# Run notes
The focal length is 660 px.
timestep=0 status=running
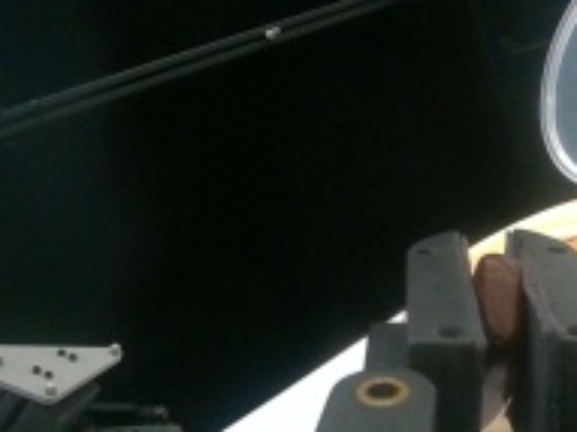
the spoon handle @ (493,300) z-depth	9 cm
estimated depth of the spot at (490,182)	156 cm
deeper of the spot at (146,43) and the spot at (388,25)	the spot at (388,25)
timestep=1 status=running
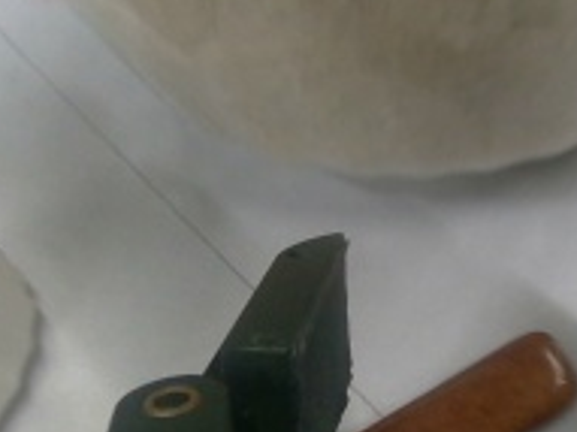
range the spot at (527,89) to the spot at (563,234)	4 cm
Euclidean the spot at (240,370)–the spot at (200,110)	7 cm
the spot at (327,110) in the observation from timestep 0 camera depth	138 cm
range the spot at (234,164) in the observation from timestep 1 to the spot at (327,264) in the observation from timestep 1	8 cm
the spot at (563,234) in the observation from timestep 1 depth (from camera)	13 cm
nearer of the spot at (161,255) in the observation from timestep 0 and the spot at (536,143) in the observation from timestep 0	the spot at (161,255) in the observation from timestep 0
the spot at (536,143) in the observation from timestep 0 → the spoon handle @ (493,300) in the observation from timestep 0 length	156 cm
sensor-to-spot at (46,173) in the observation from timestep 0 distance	117 cm
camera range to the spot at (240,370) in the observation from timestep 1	7 cm
